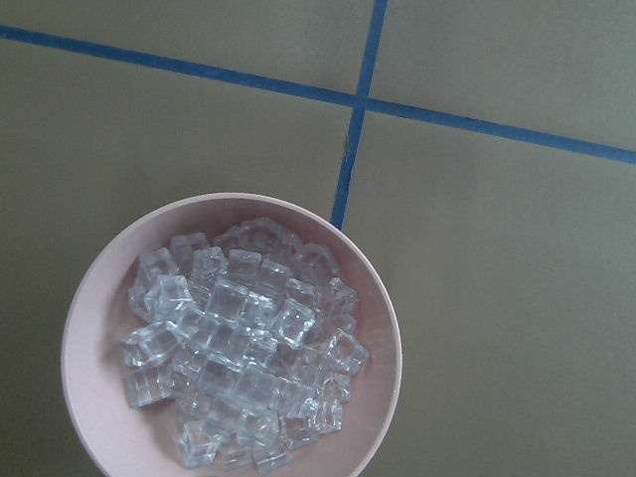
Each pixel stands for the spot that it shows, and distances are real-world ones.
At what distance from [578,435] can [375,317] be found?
216 mm

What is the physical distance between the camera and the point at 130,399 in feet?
1.037

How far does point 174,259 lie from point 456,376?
0.238m

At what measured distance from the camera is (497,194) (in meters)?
0.373

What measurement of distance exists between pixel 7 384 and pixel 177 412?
15.6 centimetres

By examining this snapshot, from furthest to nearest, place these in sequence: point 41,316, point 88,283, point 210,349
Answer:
point 41,316 > point 210,349 > point 88,283

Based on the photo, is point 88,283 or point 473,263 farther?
point 473,263

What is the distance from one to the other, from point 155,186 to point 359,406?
23.0 centimetres

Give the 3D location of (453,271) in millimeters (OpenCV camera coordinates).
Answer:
(109, 28, 372)

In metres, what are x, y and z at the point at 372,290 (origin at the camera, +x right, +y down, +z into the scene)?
(0.033, 0.034, 0.290)

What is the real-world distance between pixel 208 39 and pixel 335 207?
6.69 inches

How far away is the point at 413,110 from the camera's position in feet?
1.220

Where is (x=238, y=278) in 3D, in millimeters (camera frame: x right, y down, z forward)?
(-56, 29, 317)

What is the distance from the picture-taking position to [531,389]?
0.373 m

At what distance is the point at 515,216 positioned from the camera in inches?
14.69

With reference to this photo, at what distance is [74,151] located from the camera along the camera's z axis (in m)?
0.368

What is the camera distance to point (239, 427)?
315 mm

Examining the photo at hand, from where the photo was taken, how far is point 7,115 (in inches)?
14.46

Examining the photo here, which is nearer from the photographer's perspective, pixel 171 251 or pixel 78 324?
pixel 78 324

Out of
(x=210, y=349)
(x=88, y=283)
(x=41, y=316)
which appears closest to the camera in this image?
(x=88, y=283)

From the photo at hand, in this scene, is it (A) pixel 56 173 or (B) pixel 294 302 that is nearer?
(B) pixel 294 302

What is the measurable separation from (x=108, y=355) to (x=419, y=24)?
0.344 metres

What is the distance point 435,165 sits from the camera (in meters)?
0.372
